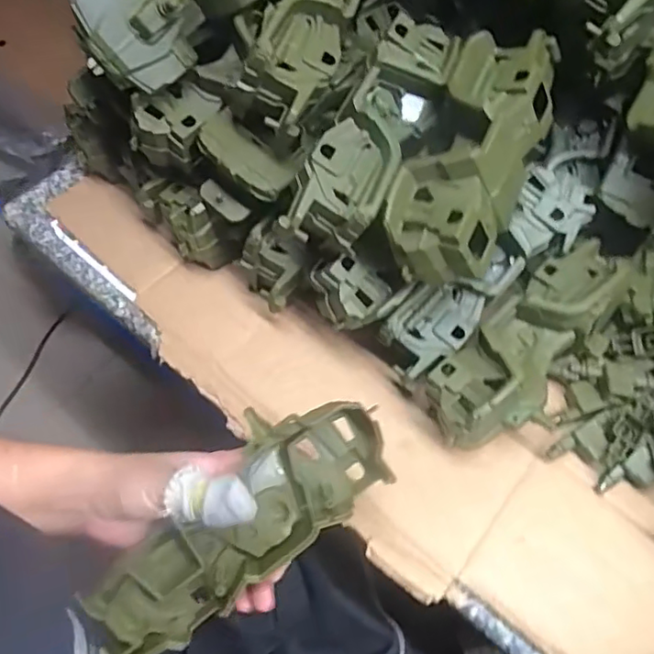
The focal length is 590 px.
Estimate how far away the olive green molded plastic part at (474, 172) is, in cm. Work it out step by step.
Opposite edges: (537, 32), (427, 282)
Actual span ≈ 17.7 cm
Apparent span = √((537 − 427)² + (282 − 32)²) = 273 px
Depth = focal length × actual span ÷ apparent span = 590 × 17.7 ÷ 273 = 38.3 cm
